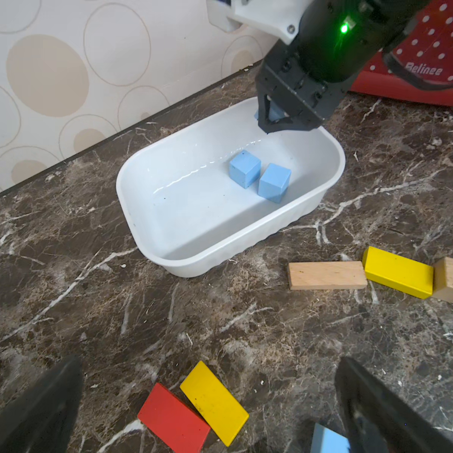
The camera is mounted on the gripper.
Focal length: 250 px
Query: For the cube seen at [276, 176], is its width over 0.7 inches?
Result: Yes.
